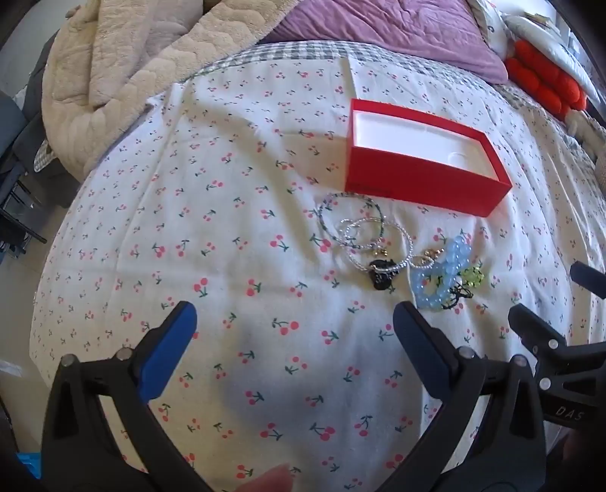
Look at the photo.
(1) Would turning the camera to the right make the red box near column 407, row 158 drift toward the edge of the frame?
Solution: no
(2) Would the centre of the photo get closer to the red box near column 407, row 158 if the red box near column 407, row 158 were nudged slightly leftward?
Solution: yes
